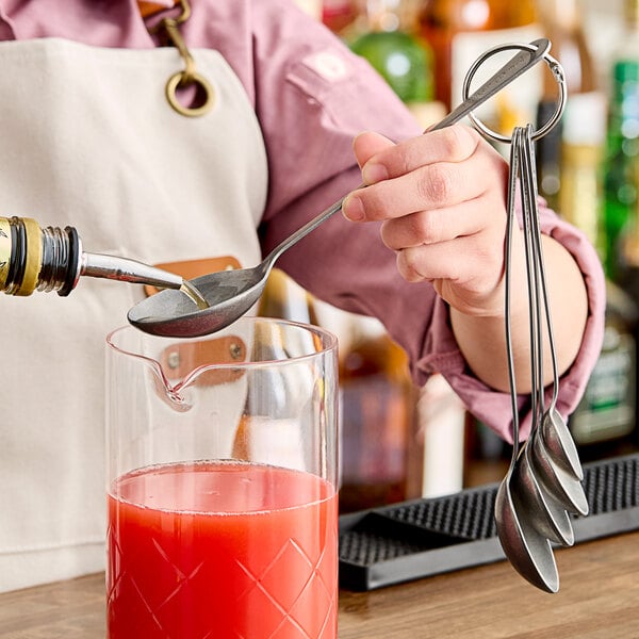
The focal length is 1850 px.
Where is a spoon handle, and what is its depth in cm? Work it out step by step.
Position in the image: (452, 118)
Edges: (268, 259), (550, 42)
Apparent span = √((550 - 268)² + (259 - 42)²) = 356 px
Physical span ≈ 14.2 cm
Distance = focal length × physical span / apparent span = 1850 × 14.2 / 356 = 73.8 cm
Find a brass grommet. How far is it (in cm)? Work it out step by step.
Position in the image: (187, 82)
Edges: (169, 78), (210, 109)
Apparent span = √((210 - 169)² + (109 - 78)²) = 51 px
Physical span ≈ 2.7 cm
Distance = focal length × physical span / apparent span = 1850 × 2.7 / 51 = 97.9 cm
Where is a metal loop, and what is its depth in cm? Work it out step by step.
Position in the image: (555, 74)
Edges: (462, 92), (567, 92)
Apparent span = 567 - 462 = 105 px
Physical span ≈ 4.2 cm
Distance = focal length × physical span / apparent span = 1850 × 4.2 / 105 = 74.0 cm
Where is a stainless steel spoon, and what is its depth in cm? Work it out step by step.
Position in the image: (511, 486)
Edges: (514, 131), (534, 585)
Apparent span = √((534 - 514)² + (585 - 131)²) = 454 px
Physical span ≈ 18.5 cm
Distance = focal length × physical span / apparent span = 1850 × 18.5 / 454 = 75.4 cm
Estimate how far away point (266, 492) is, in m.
0.720
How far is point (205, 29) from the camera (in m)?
1.011
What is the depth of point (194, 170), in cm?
99.1
